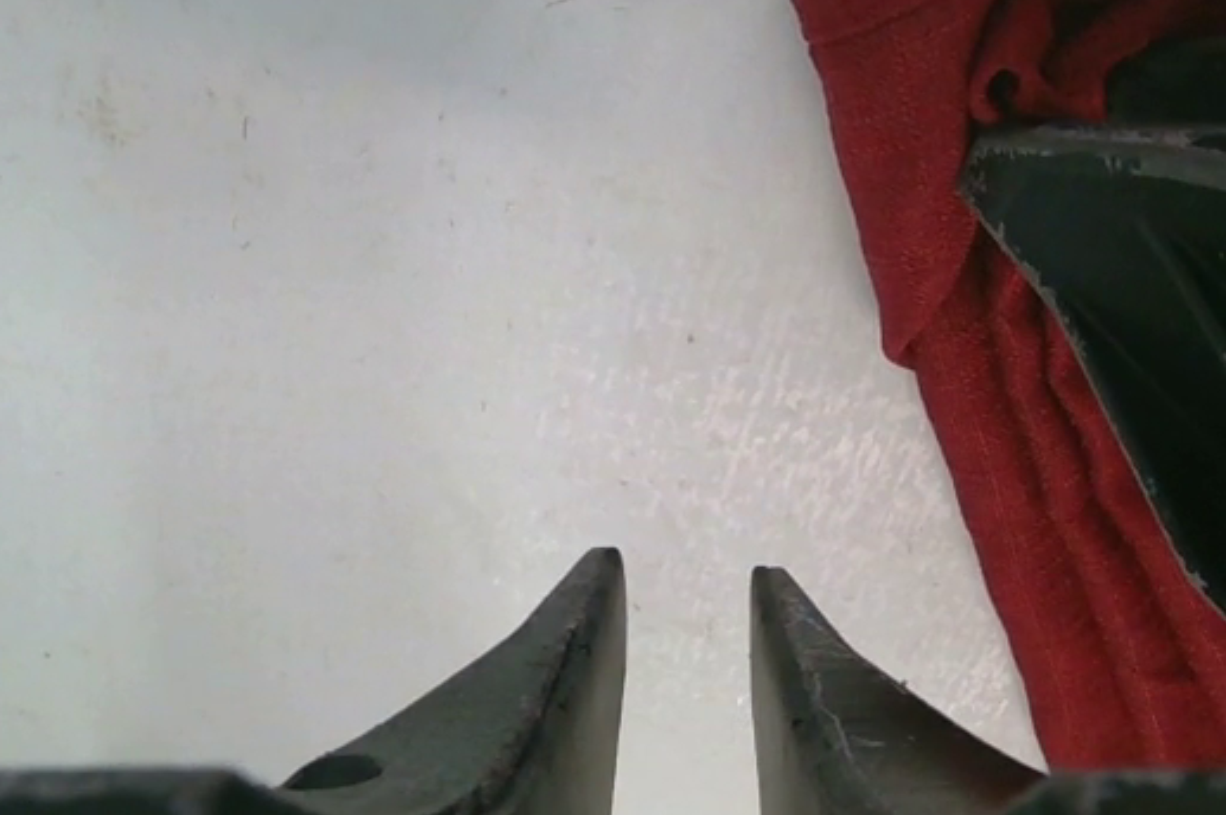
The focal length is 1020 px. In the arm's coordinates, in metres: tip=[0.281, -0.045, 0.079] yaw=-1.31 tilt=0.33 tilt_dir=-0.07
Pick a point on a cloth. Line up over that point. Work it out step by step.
Cloth: pixel (975, 22)
Spot straight below the gripper: (645, 365)
Gap right in the image ~ 0.053 m
Gap up in the image ~ 0.068 m
Image right, in the arm's axes = (cos(yaw), sin(yaw)) = (cos(-1.31), sin(-1.31)) = (0.258, -0.966)
Image up, in the arm's axes = (-sin(yaw), cos(yaw)) = (0.966, 0.258)
Move = gap right * image right + gap up * image up = 0.053 * (0.258, -0.966) + 0.068 * (0.966, 0.258) = (0.079, -0.034) m
Target = tip + move = (0.281, -0.045) + (0.079, -0.034) = (0.360, -0.079) m
Distance to move = sqrt(0.079**2 + (-0.034)**2) = 0.086 m
Lined up before moving (within 0.02 m)? 0.086 >= 0.02, so no
